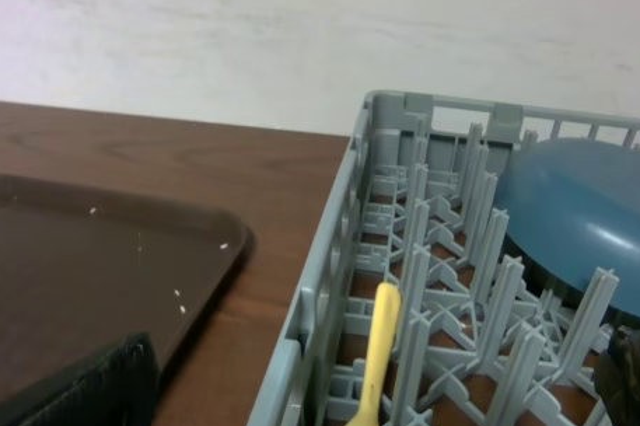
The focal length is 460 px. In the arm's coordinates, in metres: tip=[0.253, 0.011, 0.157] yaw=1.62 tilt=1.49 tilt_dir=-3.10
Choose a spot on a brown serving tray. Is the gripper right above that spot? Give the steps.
Brown serving tray: at (72, 266)
Going straight down, the gripper lands: below the picture
Offset right in the picture ≈ -0.224 m
Offset up in the picture ≈ 0.214 m
Picture right, in the arm's axes = (cos(yaw), sin(yaw)) = (cos(1.62), sin(1.62)) = (-0.049, 0.999)
Picture up, in the arm's axes = (-sin(yaw), cos(yaw)) = (-0.999, -0.049)
Move = offset right × picture right + offset up × picture up = -0.224 × (-0.049, 0.999) + 0.214 × (-0.999, -0.049) = (-0.203, -0.234) m
New position = tip + move = (0.253, 0.011) + (-0.203, -0.234) = (0.050, -0.223) m
Distance to move = √((-0.203)² + (-0.234)²) = 0.310 m
Lined up (within 0.02 m)? 0.310 ≥ 0.02, so no
